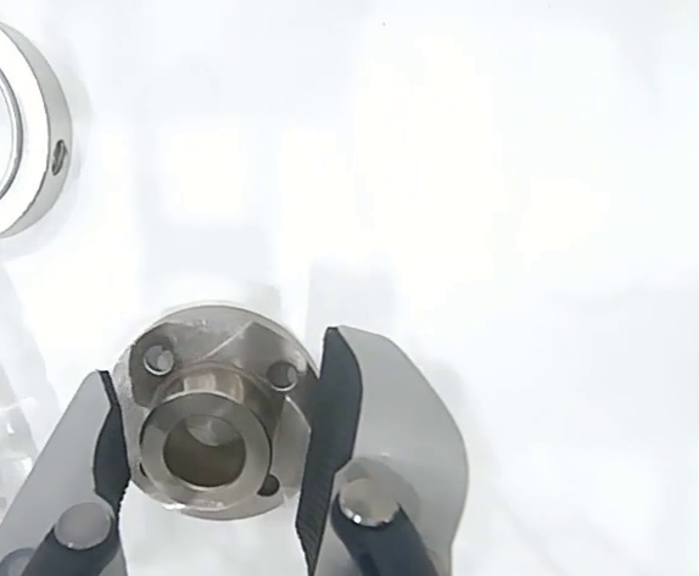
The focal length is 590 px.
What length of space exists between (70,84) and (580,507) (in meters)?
0.162

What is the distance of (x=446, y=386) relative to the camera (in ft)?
0.491

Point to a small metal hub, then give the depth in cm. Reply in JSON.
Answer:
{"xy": [212, 437], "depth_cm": 11.4}

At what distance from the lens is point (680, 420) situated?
6.10 inches

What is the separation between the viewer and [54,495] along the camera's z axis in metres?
0.086

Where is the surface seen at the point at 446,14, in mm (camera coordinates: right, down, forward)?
(20, -55, 131)

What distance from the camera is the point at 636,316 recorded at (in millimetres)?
148

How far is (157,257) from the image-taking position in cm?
13.8

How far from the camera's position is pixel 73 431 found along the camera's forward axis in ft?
0.324

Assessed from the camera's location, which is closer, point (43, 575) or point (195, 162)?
point (43, 575)

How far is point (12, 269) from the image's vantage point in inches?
5.35

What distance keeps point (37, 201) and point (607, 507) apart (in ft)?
0.522

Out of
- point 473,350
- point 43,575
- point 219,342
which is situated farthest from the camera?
point 473,350

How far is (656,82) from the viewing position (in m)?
0.137

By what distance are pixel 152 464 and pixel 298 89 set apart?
0.279 ft

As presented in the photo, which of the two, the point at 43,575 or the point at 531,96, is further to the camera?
the point at 531,96

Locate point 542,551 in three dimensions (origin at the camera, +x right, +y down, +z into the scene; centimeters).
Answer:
(5.2, 7.2, 16.2)

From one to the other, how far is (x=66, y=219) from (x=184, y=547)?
0.314ft
